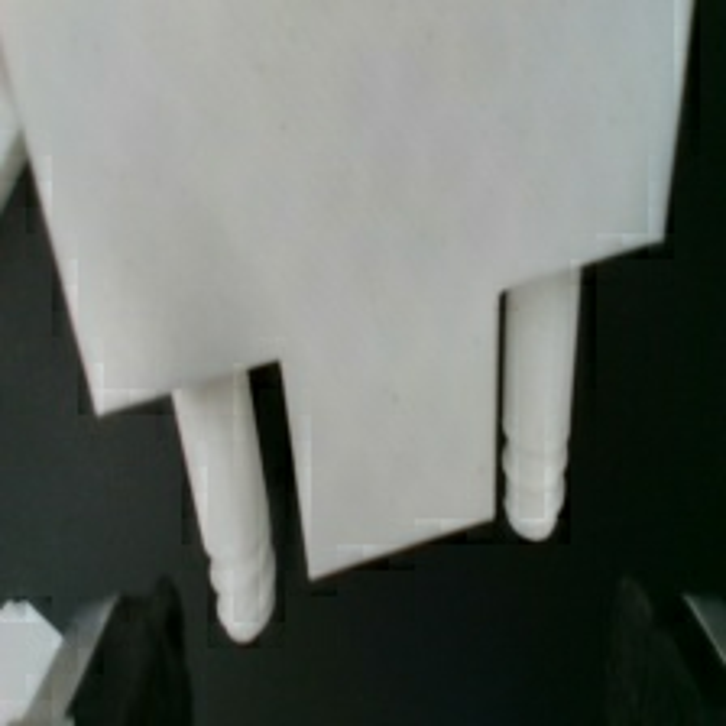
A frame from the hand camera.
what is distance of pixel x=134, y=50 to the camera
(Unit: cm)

Depth: 7.3cm.

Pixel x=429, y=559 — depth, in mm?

Somewhere near 150mm.

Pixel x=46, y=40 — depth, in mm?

Roughly 71mm from the viewpoint.

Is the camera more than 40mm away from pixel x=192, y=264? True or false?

True.

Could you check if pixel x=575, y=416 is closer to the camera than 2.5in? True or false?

False.

